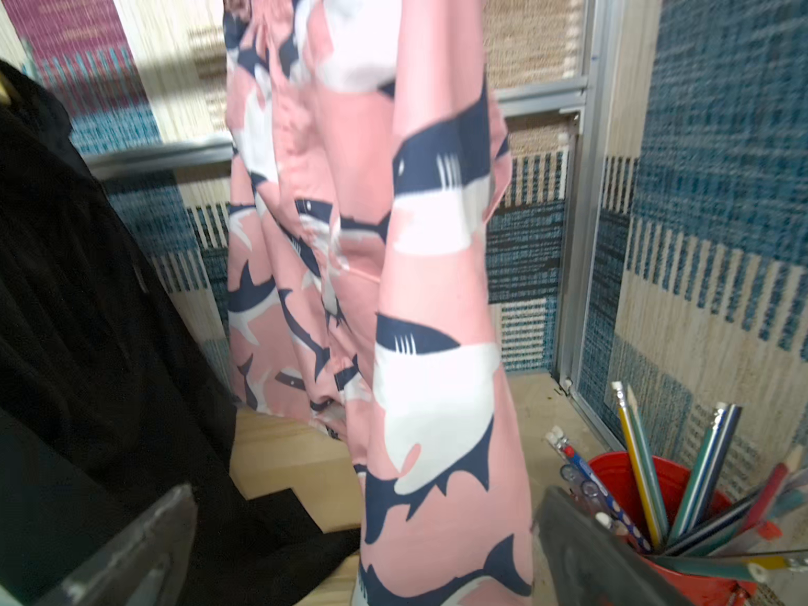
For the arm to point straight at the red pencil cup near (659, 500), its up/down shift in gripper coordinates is 15.2 cm down.
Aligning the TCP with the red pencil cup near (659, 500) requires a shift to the right.
